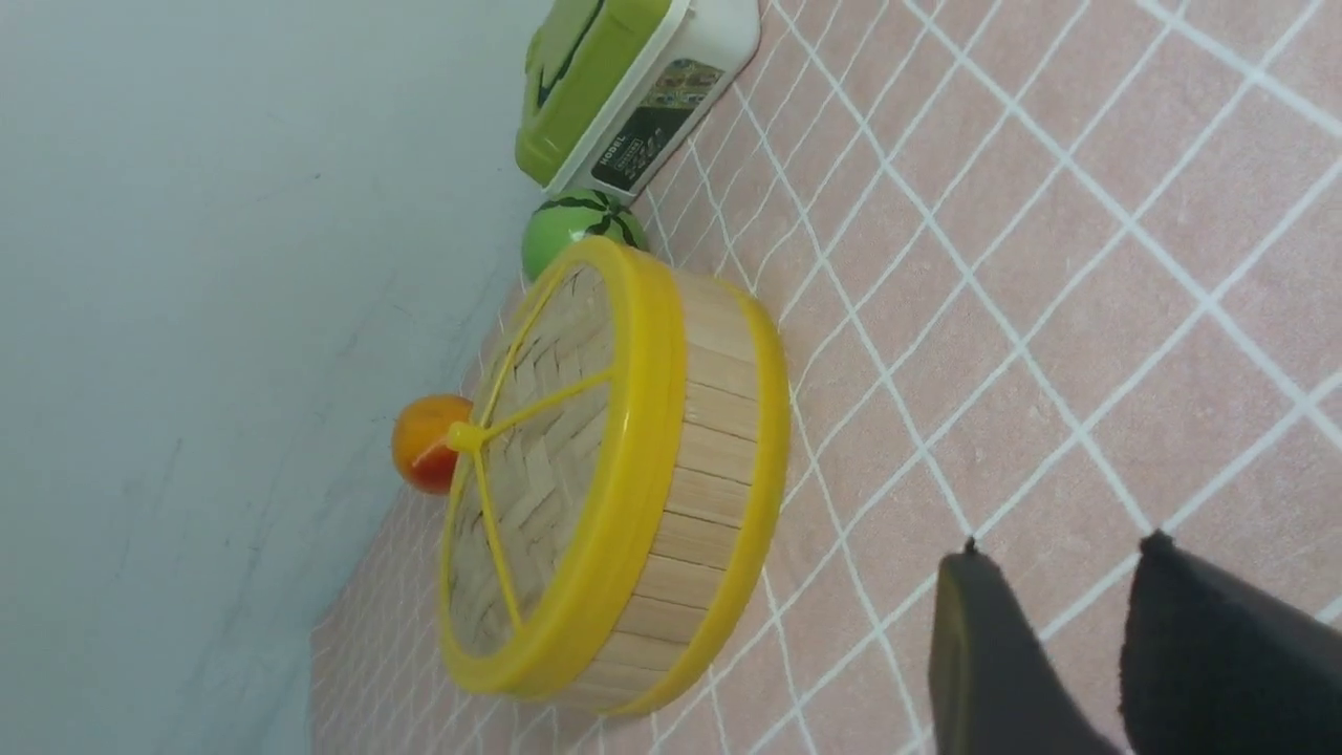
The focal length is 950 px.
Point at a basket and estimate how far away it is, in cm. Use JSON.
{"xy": [622, 441], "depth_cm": 36.6}
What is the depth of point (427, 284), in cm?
90.4
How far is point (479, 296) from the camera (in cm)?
92.4
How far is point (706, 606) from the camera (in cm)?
39.4
